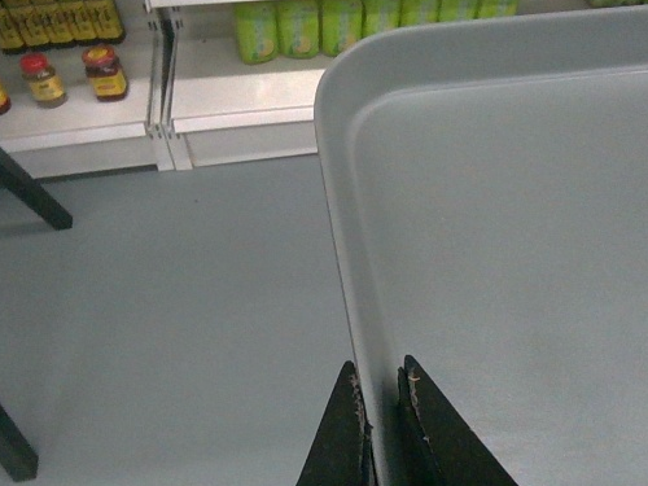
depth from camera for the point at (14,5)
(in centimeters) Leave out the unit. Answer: 125.8
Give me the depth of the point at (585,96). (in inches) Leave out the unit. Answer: 6.0
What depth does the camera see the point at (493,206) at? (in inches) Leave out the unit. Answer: 5.1
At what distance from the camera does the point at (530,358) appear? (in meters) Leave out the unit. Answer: 0.107
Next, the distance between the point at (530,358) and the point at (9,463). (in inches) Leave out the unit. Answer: 37.5
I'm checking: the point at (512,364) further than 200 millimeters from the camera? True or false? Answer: false
